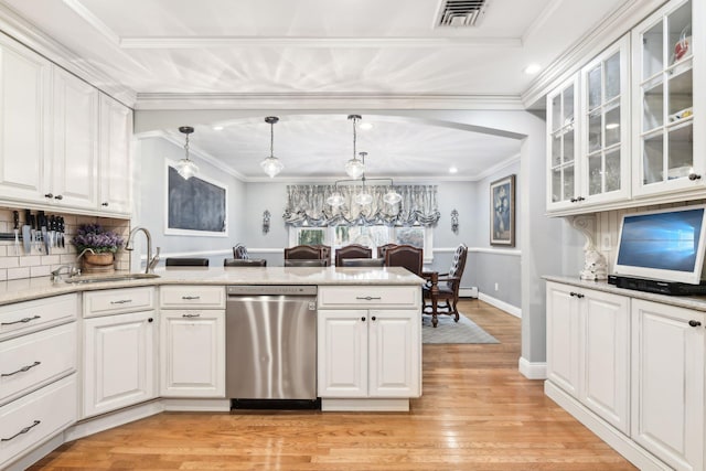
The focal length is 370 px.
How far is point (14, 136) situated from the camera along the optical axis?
6.86ft

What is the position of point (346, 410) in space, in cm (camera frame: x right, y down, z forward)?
(-4, 119, 252)

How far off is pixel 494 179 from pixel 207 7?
5528 millimetres

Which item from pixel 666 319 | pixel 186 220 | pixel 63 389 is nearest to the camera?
pixel 666 319

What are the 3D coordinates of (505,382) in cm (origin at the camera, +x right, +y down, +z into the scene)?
(125, 121, 305)

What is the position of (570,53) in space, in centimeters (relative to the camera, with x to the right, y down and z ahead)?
(145, -121, 247)

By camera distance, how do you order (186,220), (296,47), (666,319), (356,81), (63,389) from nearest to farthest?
(666,319), (63,389), (296,47), (356,81), (186,220)

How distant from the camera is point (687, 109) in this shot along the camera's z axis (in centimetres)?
168

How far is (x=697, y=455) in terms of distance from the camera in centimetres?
153

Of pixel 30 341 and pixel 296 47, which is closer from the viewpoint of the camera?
pixel 30 341

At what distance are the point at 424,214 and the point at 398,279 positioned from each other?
16.2 ft

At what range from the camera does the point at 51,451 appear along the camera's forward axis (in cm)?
205

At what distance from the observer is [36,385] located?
188cm

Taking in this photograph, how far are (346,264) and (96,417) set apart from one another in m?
2.20

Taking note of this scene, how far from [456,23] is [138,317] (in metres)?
2.68

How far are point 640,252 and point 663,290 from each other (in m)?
0.39

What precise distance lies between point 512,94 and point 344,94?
1414 mm

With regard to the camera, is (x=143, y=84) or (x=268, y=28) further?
(x=143, y=84)

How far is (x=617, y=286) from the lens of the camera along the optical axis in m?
2.07

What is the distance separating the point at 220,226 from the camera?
593 cm

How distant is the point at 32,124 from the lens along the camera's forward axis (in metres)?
2.19

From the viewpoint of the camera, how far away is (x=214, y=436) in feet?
7.28

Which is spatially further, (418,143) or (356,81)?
(418,143)
